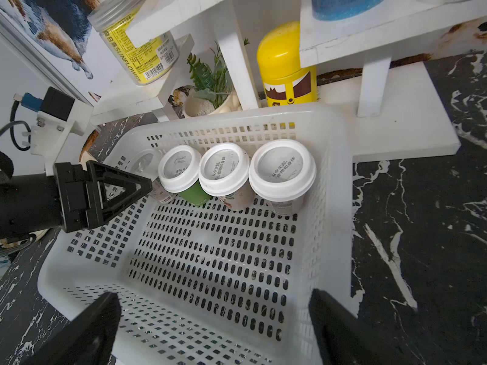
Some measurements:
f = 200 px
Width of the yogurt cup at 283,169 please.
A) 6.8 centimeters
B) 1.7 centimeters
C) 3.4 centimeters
A) 6.8 centimeters
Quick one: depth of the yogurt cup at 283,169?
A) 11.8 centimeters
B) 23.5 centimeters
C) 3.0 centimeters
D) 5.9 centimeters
B) 23.5 centimeters
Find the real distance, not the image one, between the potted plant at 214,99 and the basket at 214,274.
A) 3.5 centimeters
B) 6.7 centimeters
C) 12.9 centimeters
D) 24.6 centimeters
D) 24.6 centimeters
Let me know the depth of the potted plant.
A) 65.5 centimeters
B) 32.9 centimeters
B) 32.9 centimeters
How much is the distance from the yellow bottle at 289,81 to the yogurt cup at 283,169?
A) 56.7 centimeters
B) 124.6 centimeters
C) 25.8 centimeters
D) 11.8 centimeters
D) 11.8 centimeters
